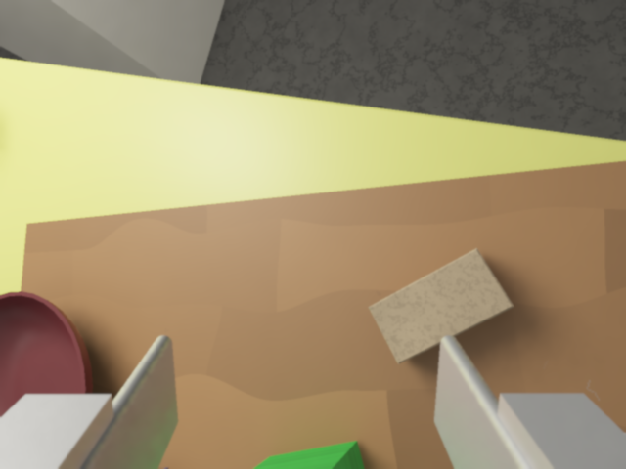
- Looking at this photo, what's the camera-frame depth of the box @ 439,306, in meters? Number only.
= 0.225
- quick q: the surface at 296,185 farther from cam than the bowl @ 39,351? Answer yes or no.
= No
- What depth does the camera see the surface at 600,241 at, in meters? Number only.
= 0.223
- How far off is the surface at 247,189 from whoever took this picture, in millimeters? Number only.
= 302
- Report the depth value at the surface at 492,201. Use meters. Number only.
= 0.244
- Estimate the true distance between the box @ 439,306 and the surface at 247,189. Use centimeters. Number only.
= 14.9
